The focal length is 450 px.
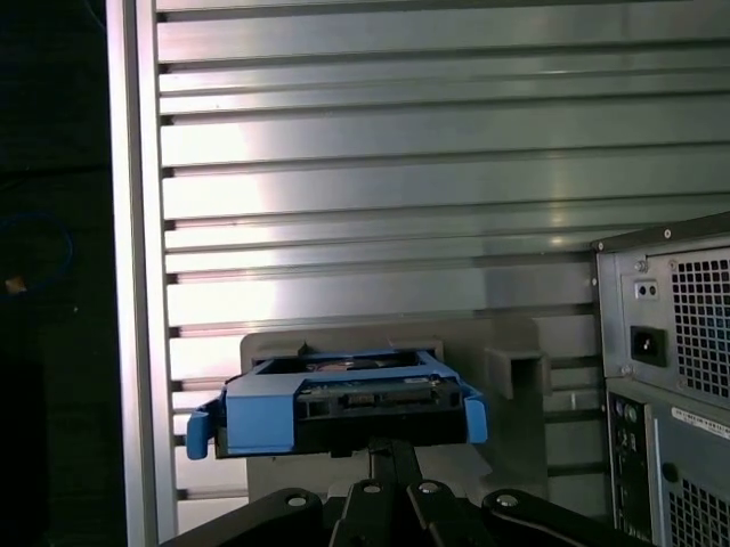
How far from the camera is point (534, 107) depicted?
13.49 inches

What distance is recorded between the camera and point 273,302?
335mm

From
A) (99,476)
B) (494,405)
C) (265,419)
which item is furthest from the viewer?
(99,476)

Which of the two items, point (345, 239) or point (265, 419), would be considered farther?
point (345, 239)

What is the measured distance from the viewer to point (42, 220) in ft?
3.770

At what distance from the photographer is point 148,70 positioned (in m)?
0.338

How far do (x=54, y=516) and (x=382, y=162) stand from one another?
4.250 ft

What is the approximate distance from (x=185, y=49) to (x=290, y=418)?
301 millimetres

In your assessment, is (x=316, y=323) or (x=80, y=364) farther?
(x=80, y=364)

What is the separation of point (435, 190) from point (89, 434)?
1.176 m

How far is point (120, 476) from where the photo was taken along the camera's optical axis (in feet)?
3.660

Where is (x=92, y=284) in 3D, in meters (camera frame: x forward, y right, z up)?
(1.138, -0.694, -0.013)

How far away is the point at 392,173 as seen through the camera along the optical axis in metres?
0.339

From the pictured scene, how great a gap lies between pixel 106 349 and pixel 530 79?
1157 millimetres

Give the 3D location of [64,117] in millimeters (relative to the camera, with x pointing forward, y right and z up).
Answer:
(1156, -781, 418)

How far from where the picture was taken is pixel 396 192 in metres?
0.339

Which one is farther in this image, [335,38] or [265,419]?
[335,38]

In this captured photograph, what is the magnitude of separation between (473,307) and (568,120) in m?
0.161

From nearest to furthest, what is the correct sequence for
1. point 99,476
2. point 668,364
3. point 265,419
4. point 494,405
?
1. point 265,419
2. point 668,364
3. point 494,405
4. point 99,476

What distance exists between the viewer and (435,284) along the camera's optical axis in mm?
337

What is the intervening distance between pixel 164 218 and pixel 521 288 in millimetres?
272

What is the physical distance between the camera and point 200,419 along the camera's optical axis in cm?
16.8

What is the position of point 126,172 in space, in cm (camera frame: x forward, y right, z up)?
(33.4, -17.9, 8.0)
